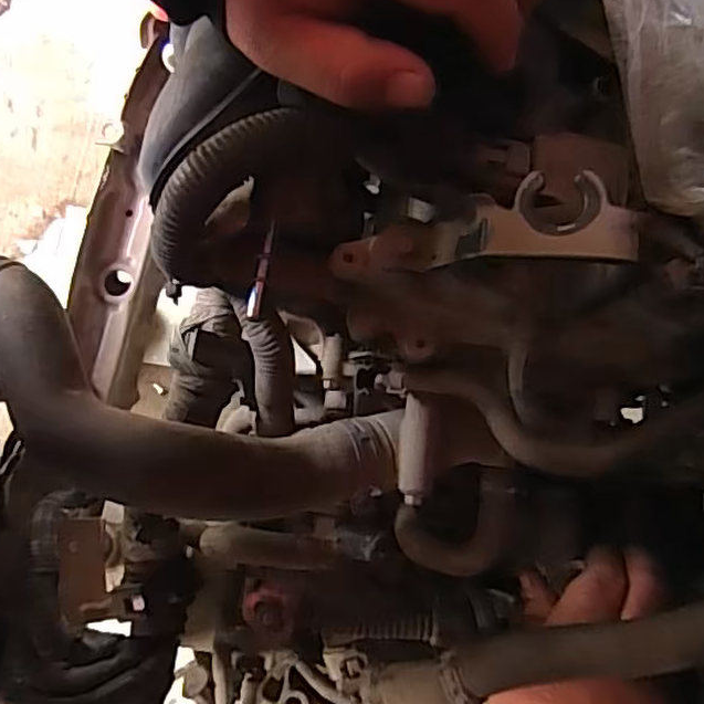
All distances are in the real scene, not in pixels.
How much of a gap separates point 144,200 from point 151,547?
1.588 feet

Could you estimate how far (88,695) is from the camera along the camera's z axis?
47.5 centimetres

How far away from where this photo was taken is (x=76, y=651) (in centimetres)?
51.2

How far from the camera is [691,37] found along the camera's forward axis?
0.233m

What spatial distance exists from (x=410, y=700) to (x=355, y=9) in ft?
1.205

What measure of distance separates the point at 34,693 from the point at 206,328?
27.5 centimetres

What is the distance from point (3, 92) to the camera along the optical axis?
144.8 centimetres

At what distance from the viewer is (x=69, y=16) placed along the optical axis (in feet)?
4.735

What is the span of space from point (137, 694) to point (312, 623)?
0.122 m

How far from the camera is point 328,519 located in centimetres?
45.7

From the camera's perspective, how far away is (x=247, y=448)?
363 mm

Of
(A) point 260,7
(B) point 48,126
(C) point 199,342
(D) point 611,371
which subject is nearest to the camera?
(A) point 260,7

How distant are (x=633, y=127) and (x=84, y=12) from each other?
1.503 m

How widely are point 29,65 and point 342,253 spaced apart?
4.802ft

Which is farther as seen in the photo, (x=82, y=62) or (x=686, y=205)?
(x=82, y=62)

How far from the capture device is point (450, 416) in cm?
40.6

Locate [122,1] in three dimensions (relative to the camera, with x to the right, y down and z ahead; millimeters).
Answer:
(-489, -744, 1389)

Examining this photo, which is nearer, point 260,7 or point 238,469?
point 260,7

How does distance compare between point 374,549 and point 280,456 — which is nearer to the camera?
point 280,456

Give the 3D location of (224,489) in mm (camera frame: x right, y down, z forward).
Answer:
(-63, 66, 353)

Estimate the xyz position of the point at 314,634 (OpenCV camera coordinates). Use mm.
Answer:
(-26, 188, 494)

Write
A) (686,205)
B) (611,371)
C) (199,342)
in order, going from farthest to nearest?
(199,342) > (611,371) > (686,205)

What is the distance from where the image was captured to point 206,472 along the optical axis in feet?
1.144
